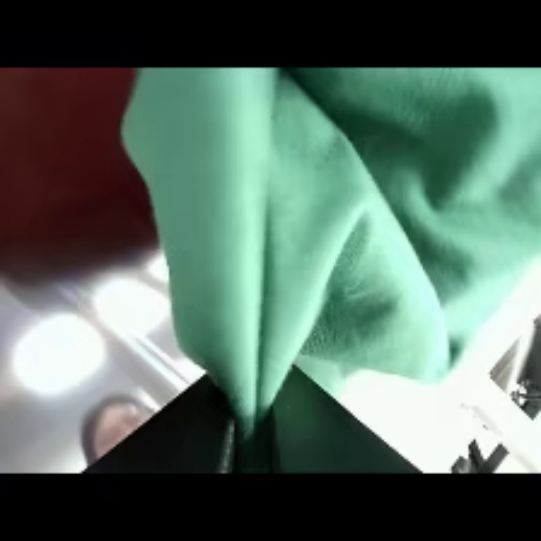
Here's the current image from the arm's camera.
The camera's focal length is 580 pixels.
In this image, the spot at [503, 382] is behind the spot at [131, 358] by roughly 41.9 centimetres.
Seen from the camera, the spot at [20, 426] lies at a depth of 20.8 centimetres.
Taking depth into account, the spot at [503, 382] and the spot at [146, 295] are 54.8 centimetres apart.
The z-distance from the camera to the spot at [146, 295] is 21.8 centimetres.
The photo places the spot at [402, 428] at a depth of 51.1 centimetres.
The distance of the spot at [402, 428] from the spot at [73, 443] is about 35.3 centimetres.
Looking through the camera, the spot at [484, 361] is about 55.3 centimetres away.
